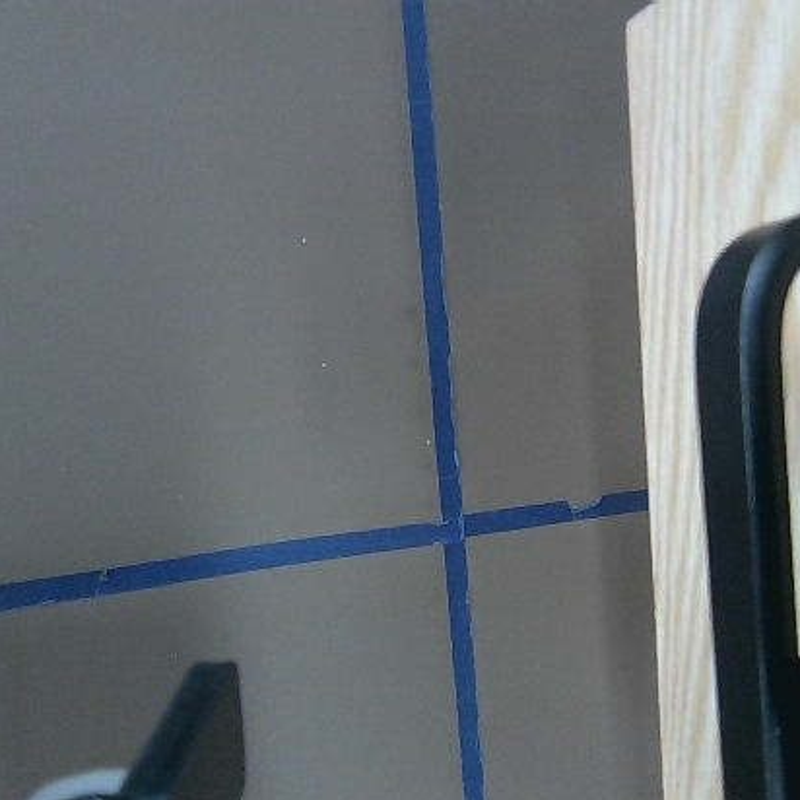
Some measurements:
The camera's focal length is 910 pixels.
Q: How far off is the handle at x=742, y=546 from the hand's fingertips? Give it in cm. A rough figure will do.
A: It measures 5 cm.
